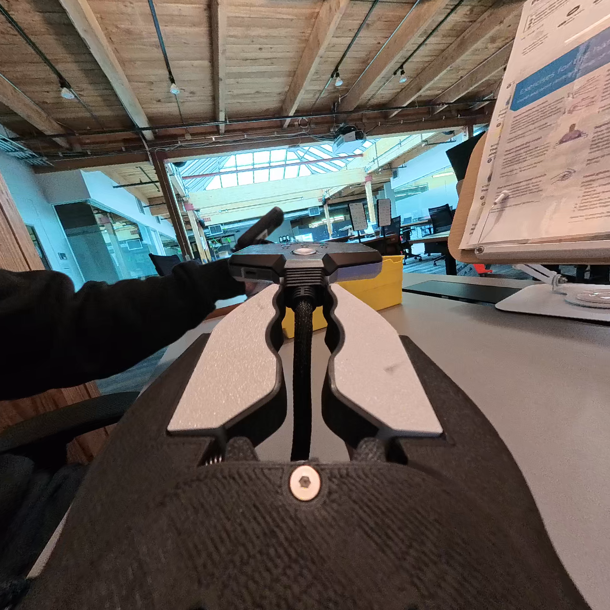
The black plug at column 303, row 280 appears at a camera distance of 13.3 cm.
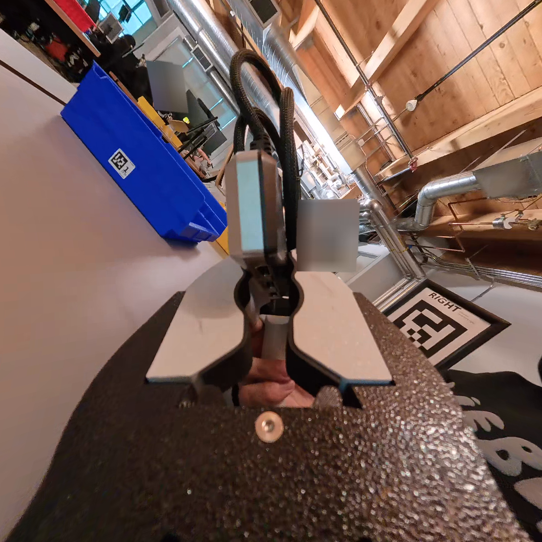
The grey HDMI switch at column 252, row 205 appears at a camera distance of 8.3 cm.
